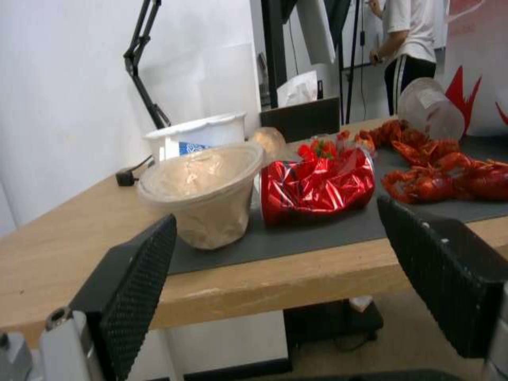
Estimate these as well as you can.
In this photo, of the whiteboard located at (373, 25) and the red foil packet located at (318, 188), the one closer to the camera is the red foil packet.
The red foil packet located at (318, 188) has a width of 6.2 centimetres.
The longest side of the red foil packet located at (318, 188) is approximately 12.5 centimetres.
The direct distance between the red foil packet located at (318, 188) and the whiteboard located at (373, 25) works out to 257.9 centimetres.
